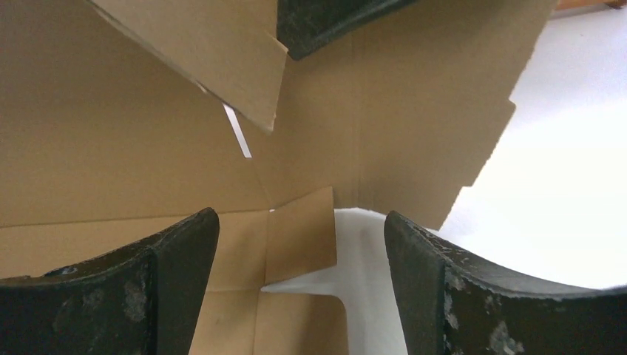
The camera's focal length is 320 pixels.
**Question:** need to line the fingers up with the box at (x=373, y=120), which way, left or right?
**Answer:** I'm going with right.

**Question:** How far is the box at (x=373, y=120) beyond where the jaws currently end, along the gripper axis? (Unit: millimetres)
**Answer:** Close to 33 millimetres.

